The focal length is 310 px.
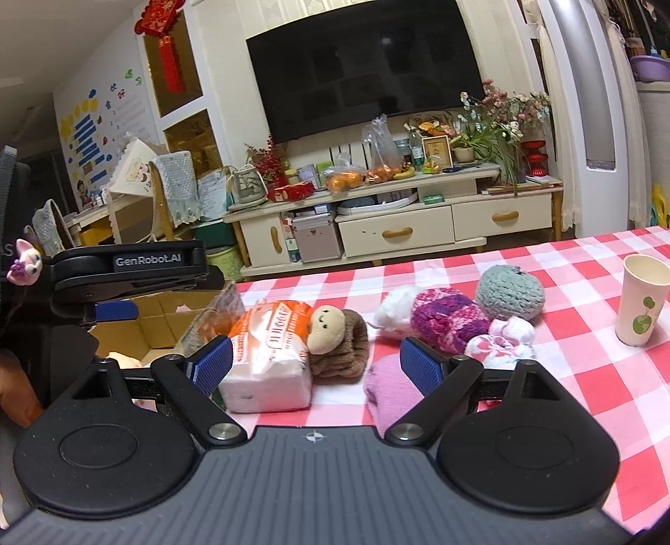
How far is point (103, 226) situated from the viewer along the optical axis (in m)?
1.412

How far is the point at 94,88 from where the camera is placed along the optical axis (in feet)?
5.658

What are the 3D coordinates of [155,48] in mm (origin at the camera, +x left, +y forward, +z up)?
(1083, 1486, 1437)

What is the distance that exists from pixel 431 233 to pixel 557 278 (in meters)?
0.993

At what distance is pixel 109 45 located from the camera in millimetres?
1532

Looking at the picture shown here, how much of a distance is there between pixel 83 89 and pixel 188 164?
1551mm

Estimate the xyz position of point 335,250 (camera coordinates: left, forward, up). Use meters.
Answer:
(-0.078, 1.447, 0.066)

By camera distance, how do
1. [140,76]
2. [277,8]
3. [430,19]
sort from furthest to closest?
[140,76]
[277,8]
[430,19]

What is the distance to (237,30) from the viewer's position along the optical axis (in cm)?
137.5

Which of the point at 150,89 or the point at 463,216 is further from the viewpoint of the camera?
the point at 150,89

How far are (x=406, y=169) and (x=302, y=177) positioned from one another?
20.03 inches

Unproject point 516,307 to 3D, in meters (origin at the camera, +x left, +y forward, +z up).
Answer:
(-0.208, 0.279, -0.045)

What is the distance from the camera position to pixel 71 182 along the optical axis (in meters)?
2.205

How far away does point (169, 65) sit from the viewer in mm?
1494

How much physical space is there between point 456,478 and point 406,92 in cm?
157.9

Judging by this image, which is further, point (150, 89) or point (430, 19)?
point (150, 89)

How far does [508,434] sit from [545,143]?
1.683 meters

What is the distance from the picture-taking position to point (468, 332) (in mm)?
264

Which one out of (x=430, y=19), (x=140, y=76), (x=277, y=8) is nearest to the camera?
(x=430, y=19)

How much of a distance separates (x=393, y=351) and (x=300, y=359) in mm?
112

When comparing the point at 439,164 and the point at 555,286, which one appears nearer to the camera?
the point at 555,286

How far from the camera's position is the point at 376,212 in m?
1.343

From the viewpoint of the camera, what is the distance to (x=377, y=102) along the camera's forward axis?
1.357 meters
